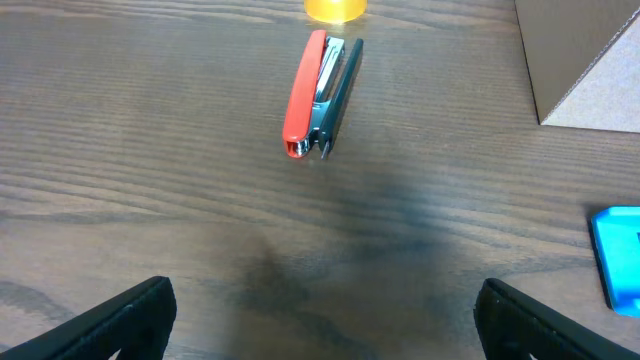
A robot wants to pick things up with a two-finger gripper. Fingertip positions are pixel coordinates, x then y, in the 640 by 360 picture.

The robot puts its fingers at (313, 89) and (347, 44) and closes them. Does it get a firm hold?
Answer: No

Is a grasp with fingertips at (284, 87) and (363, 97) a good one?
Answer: Yes

